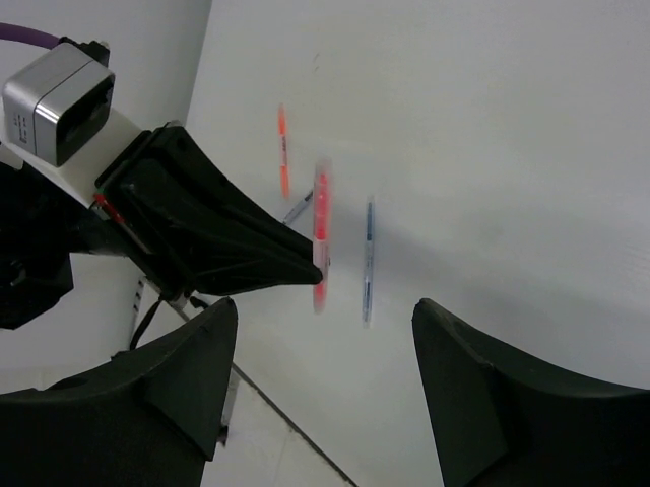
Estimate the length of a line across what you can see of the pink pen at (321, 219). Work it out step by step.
Real size ≈ 19.8 cm
Opposite edges: (320, 311), (323, 159)
Size in pixels = sqrt((323 - 320)^2 + (311 - 159)^2) = 152 px
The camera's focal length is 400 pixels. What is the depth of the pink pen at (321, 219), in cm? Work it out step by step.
Depth = focal length * real size / size in pixels = 400 * 19.8 / 152 = 52.1 cm
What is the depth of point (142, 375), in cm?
7.7
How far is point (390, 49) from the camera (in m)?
0.465
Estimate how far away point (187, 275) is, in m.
0.255
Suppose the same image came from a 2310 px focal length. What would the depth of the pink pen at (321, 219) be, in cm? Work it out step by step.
Depth = focal length * real size / size in pixels = 2310 * 19.8 / 152 = 300.9 cm
